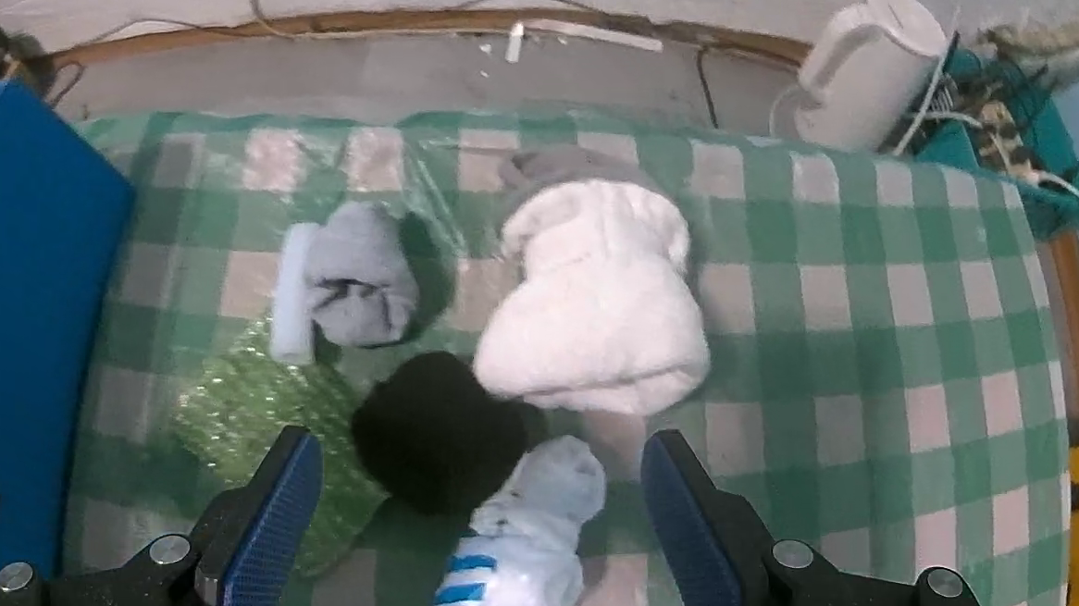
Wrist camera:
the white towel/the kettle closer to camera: the white towel
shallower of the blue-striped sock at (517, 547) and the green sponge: the blue-striped sock
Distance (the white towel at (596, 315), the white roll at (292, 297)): 13.7 centimetres
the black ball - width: 6.2 centimetres
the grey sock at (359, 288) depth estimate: 24.4 centimetres
